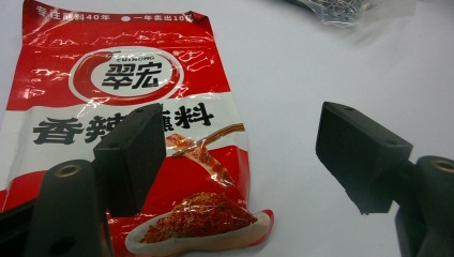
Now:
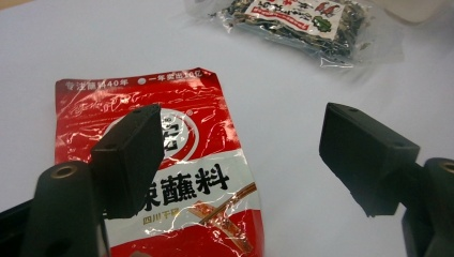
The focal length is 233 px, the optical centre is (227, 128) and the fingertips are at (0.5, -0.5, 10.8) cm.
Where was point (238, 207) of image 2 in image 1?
[221, 142]
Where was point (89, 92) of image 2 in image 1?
[65, 22]
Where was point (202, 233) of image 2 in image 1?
[176, 165]
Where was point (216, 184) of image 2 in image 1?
[198, 121]
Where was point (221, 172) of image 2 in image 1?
[205, 111]
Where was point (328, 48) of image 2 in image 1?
[331, 4]
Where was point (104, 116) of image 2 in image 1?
[81, 47]
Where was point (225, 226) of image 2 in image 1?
[203, 159]
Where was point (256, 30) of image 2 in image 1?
out of view
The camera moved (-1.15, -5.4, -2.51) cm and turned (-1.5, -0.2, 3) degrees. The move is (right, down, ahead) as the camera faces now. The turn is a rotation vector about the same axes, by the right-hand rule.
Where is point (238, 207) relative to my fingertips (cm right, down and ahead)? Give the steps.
In image 1: (221, 142)
Lens distortion: small
With the camera's turn undone = (221, 142) rotated by (1.5, 0.2, -3) degrees = (222, 136)
Disparity in y = 136 - 207 = -71 px
Pixels from centre = 136 - 128 = 8 px
Depth = (focal length × move down - pixels from centre × move ahead) / disparity = (233 × (-5.4) - 8 × (-2.51)) / (-71) = (-1258.2 - (-20.08)) / (-71) = -1238.12 / (-71) = 17.4 cm
Right of the camera = (x - centre x) × depth / focal length = (238 - 227) × 17.4 / 233 = 0.8 cm
Down from the camera = (y - centre y) × depth / focal length = (207 - 128) × 17.4 / 233 = 5.9 cm
Offset = (right, down, depth) - fingertips = (0.8, 5.9, 17.4) - (0.5, -0.5, 10.8) = (0.3, 6.4, 6.6) cm
Is that point where the fingertips would close? no
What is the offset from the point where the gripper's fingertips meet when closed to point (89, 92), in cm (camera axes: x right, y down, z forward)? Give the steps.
In image 1: (65, 22)
Lens distortion: small
With the camera's turn undone = (65, 22) rotated by (1.5, 0.2, -3) degrees = (59, 24)
Disparity in y = 24 - 92 = -68 px
Pixels from centre = 24 - 128 = -104 px
Depth = (focal length × move down - pixels from centre × move ahead) / disparity = (233 × (-5.4) - (-104) × (-2.51)) / (-68) = (-1258.2 - 261.04) / (-68) = -1519.24 / (-68) = 22.3 cm
Right of the camera = (x - centre x) × depth / focal length = (89 - 227) × 22.3 / 233 = -13.2 cm
Down from the camera = (y - centre y) × depth / focal length = (92 - 128) × 22.3 / 233 = -3.4 cm
Offset = (right, down, depth) - fingertips = (-13.2, -3.4, 22.3) - (0.5, -0.5, 10.8) = (-13.7, -2.9, 11.5) cm
Is that point where the fingertips would close? no
